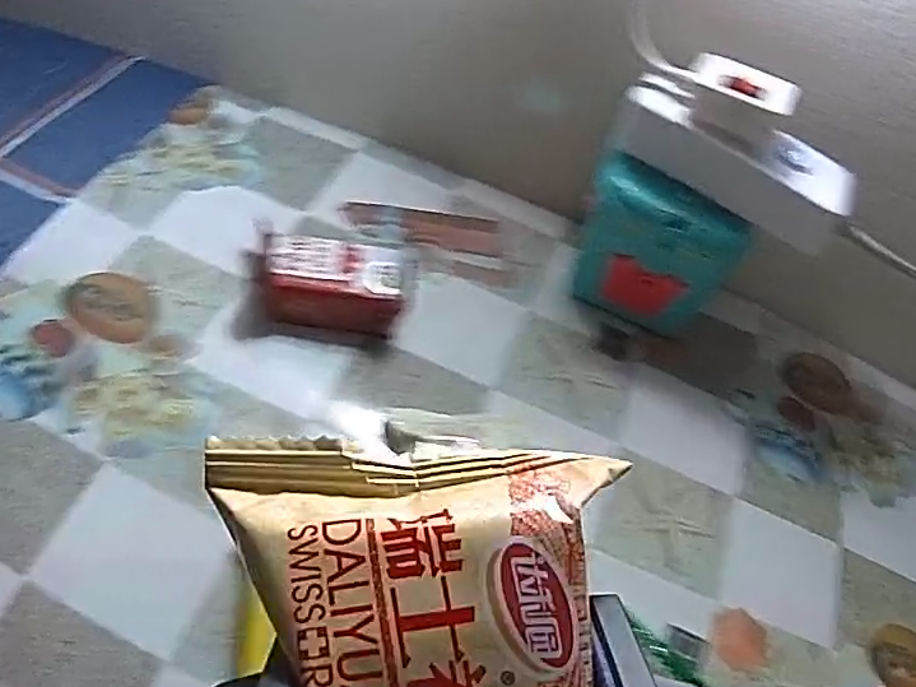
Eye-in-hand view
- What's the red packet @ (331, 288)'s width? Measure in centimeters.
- 4.8 centimeters
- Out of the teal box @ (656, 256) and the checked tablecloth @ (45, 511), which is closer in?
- The checked tablecloth
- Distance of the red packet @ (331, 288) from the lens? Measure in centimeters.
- 35.1 centimeters
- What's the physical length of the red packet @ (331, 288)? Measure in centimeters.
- 7.3 centimeters
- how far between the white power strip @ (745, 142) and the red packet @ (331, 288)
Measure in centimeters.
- 20.5 centimeters
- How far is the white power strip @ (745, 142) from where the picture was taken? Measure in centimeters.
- 33.2 centimeters
